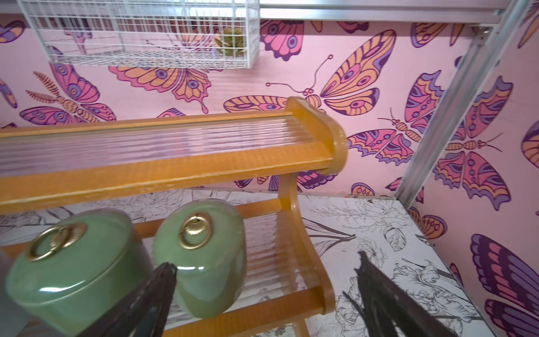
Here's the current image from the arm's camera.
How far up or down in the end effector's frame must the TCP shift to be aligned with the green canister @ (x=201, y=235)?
0.021 m down
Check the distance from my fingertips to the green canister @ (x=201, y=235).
0.070 m
